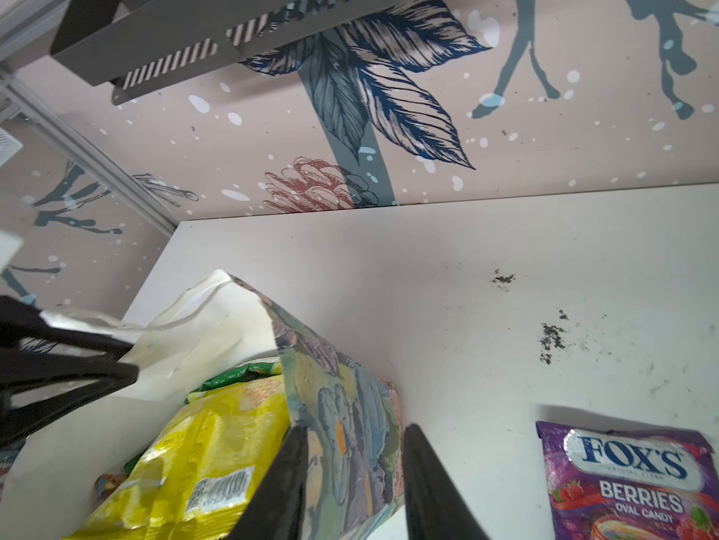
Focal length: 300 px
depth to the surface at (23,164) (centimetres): 57.1
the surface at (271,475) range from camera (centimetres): 7.2
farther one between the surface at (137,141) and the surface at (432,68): surface at (137,141)
